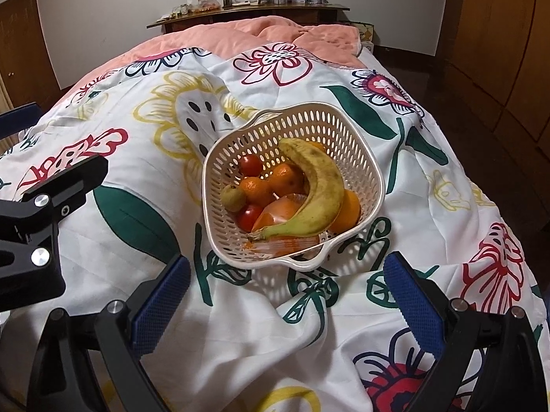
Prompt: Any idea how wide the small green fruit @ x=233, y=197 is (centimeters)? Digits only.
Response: 2.8

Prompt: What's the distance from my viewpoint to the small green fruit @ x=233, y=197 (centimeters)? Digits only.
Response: 24.6

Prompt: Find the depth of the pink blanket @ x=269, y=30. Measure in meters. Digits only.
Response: 0.861

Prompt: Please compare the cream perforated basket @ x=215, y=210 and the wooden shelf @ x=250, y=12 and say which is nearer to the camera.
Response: cream perforated basket

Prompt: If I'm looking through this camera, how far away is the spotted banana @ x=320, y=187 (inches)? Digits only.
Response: 8.3

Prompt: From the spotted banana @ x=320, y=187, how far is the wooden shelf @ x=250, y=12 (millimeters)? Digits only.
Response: 2435

